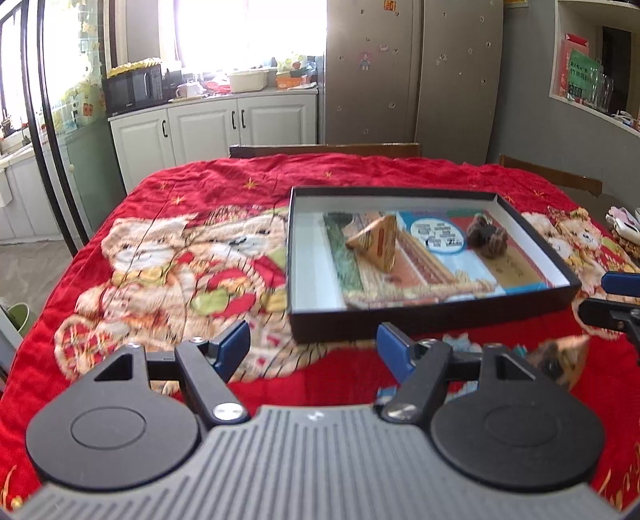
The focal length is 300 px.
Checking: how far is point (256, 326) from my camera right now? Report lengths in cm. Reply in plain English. From the lens, point (256, 326) is about 25.1 centimetres away.
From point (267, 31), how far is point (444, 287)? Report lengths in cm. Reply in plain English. The distance of point (267, 31) from point (444, 287) is about 209.6 centimetres.
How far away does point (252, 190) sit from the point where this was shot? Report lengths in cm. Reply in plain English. Looking through the camera, point (252, 190) is about 45.5 centimetres away.
